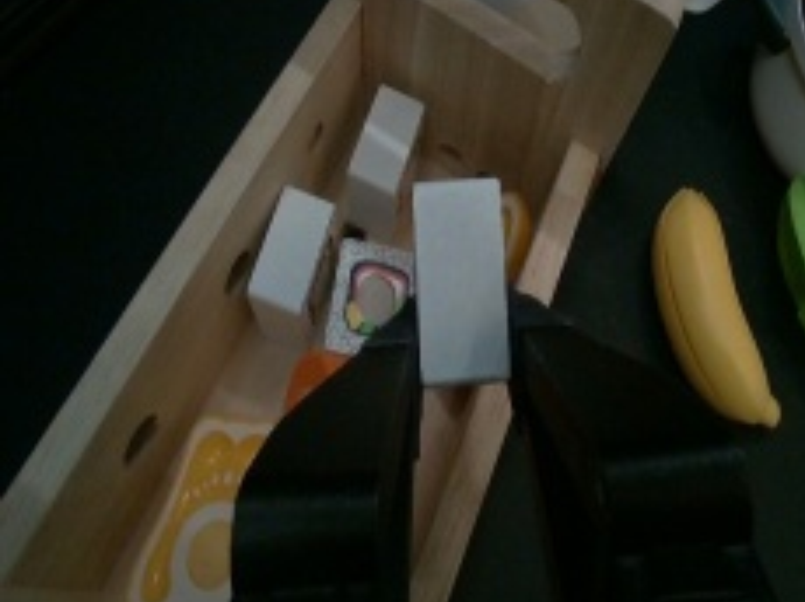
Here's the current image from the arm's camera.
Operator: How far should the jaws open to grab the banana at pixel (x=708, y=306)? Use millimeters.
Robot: 32 mm
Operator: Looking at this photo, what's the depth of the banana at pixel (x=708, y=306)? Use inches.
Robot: 9.4 in
